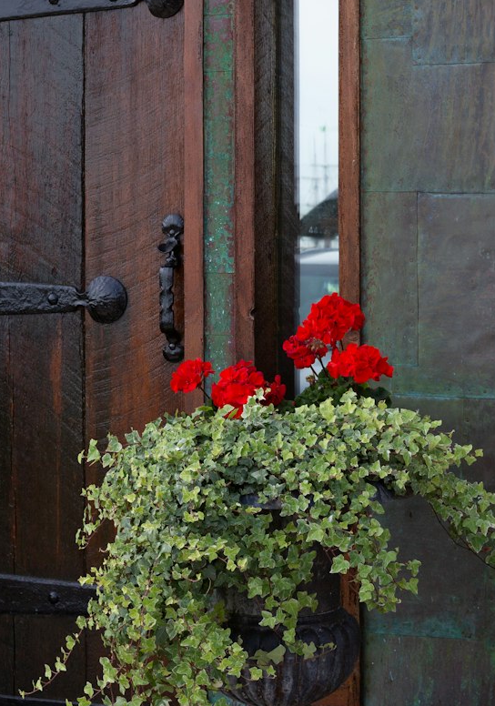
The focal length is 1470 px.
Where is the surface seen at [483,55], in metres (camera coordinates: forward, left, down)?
(3.19, -0.52, -0.66)

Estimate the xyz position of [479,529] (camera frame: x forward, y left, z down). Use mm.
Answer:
(2760, -430, 327)

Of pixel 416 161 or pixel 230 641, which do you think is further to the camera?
pixel 416 161

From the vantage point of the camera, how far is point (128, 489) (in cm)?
283

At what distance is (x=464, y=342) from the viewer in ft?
10.7

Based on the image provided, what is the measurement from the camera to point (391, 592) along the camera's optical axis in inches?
110

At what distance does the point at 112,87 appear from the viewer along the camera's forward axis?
3526 millimetres

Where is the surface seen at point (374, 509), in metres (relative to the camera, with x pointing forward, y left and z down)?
(2.77, -0.24, 0.29)

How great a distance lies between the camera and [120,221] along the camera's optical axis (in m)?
3.54

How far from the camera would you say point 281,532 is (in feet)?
8.94

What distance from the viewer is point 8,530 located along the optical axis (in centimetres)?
372

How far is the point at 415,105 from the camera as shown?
3.25 meters

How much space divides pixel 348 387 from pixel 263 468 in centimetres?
35

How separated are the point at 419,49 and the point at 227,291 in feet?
2.32

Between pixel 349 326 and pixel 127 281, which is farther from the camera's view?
pixel 127 281

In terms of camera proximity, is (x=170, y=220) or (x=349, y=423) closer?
(x=349, y=423)

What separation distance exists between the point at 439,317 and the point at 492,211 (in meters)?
0.26

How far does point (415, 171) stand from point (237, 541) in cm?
100

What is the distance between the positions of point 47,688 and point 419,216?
1513mm

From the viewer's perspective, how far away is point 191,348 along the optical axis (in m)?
3.44

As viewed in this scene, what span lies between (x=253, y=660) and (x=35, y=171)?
1.39 metres
